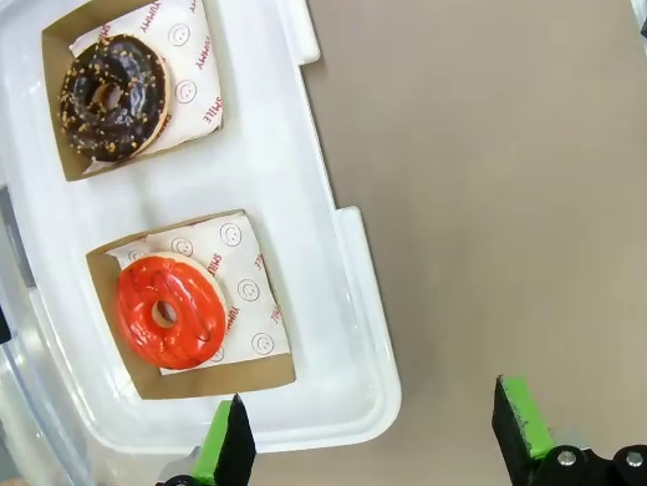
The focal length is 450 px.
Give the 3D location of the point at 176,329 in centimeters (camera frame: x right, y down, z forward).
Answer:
(-10.9, 6.3, 31.8)

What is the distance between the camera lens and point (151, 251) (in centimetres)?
32.9

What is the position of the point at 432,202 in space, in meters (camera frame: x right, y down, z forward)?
(0.077, -0.029, 0.312)

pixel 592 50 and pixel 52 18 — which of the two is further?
pixel 52 18

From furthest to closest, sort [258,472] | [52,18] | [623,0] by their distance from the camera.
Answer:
1. [258,472]
2. [52,18]
3. [623,0]

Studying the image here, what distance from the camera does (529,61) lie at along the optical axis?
279 mm

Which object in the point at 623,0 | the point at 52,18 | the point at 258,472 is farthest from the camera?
the point at 258,472

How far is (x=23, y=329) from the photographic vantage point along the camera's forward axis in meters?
0.357

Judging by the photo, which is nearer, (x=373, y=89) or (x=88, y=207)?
(x=373, y=89)

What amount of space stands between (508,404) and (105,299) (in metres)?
0.305

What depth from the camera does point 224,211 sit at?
322 mm

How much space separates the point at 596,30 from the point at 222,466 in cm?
35.2

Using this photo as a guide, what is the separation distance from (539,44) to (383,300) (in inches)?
8.75

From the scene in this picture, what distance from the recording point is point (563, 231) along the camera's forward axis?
0.303m

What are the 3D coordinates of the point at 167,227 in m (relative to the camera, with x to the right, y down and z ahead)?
(-0.111, -0.012, 0.309)

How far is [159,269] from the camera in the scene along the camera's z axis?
310 millimetres

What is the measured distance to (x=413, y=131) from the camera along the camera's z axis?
0.302 metres

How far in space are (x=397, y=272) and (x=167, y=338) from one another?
17.9 centimetres

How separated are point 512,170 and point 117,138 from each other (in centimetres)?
28.2

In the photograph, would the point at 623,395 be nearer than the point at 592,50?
No

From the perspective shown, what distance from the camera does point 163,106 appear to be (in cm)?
29.4

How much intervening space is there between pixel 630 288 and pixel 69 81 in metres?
0.463

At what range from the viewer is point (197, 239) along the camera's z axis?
1.075 feet
